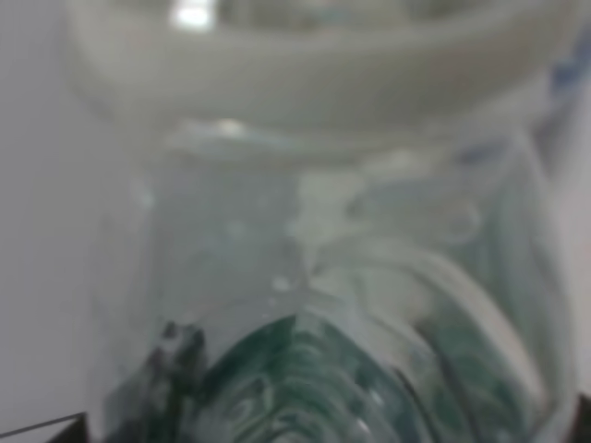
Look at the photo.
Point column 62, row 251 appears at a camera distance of 21 centimetres.
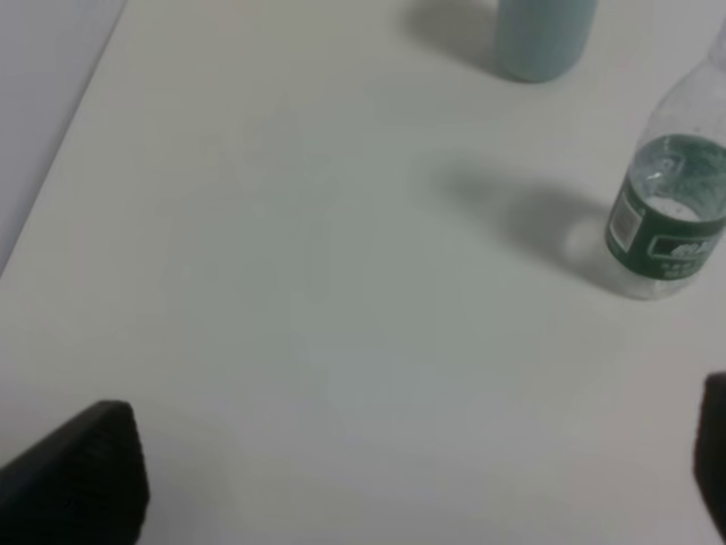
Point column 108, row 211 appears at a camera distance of 44 centimetres.
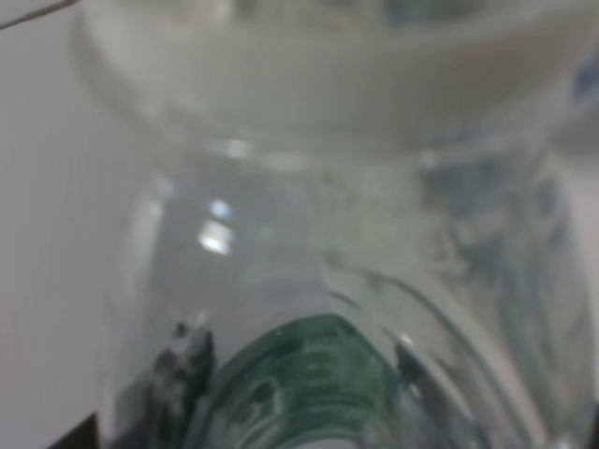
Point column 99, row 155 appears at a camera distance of 20 centimetres.
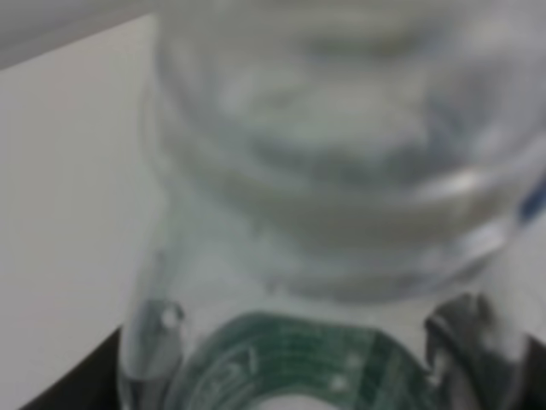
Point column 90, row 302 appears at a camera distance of 16 centimetres.
